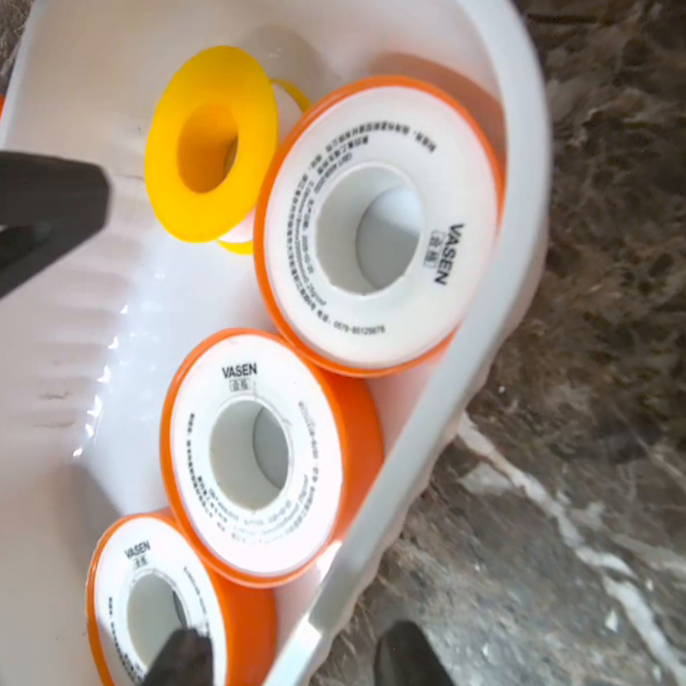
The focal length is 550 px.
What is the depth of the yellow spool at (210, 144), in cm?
16.4
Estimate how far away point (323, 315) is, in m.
0.15
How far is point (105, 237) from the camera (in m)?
0.22
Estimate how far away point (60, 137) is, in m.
0.18
